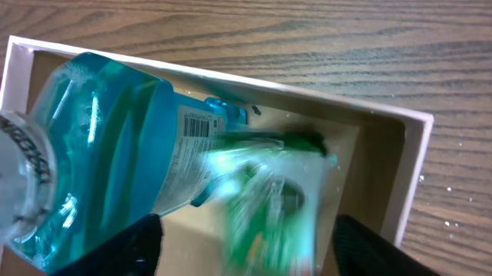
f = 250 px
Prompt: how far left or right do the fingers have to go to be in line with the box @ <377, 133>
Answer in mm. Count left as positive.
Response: -92

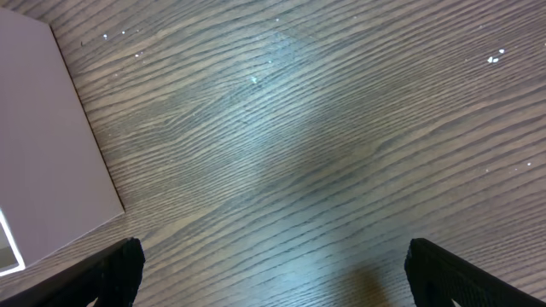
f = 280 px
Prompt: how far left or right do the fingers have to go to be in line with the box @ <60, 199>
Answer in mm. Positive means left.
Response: +155

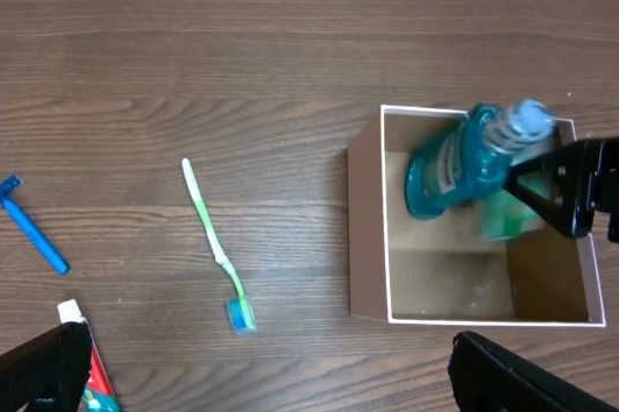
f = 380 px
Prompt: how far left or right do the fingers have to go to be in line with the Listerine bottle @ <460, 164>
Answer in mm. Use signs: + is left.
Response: -159

